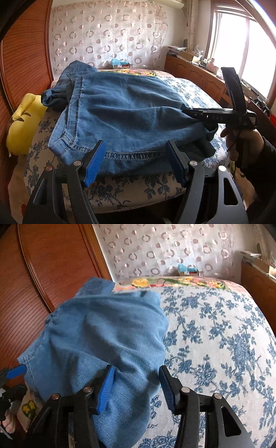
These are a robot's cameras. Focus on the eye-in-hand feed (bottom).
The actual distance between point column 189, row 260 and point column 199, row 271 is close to 0.8 feet.
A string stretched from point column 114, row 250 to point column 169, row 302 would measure 6.9 feet.
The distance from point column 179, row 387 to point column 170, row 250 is 6.7 feet.
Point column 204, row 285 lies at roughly 3.2 feet from the camera.
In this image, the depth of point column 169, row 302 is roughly 1.0 feet.
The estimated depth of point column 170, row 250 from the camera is 4.7 feet.
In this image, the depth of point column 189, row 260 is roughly 4.8 feet.
